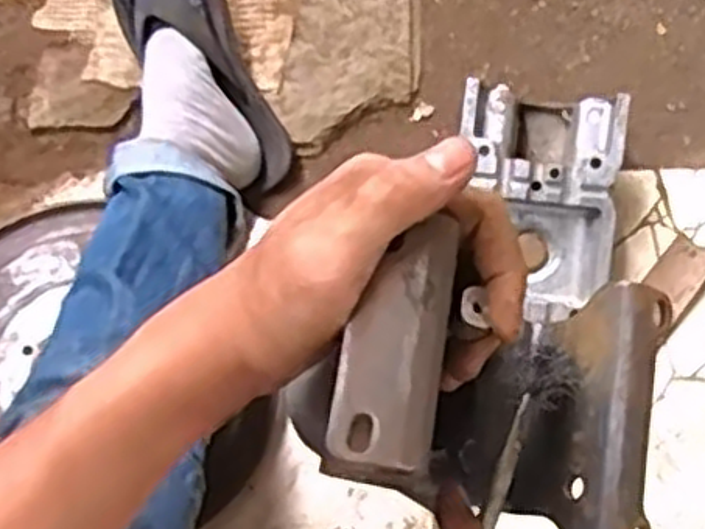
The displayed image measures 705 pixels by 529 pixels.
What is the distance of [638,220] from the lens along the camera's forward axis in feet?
2.918

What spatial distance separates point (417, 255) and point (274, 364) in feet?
0.192

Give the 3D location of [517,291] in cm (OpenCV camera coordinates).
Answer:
(5.4, 0.9, 31.7)

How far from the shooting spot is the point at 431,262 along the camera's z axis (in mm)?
307

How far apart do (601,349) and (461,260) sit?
9.5 cm

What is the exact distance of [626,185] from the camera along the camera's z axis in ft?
2.953

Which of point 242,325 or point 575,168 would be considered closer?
point 242,325

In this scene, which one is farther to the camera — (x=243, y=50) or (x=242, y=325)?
(x=243, y=50)

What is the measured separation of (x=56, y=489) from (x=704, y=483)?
24.55 inches

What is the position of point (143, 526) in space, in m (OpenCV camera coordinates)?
(-0.115, 0.147, 0.565)

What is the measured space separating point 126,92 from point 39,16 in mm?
123

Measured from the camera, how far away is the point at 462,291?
322mm

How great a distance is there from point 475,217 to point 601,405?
4.32 inches

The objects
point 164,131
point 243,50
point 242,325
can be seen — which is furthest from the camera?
point 243,50

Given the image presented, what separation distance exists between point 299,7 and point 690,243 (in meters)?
0.441

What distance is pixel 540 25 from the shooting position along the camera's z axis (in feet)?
3.218

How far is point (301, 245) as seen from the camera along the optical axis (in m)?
0.296

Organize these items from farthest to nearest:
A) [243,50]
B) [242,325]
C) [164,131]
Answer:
[243,50] > [164,131] > [242,325]

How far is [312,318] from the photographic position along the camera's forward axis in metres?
0.297

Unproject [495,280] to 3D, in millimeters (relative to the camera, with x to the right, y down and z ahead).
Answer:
(47, 5, 318)

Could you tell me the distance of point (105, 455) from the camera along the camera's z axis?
0.317 metres

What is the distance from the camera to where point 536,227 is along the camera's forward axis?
0.858m
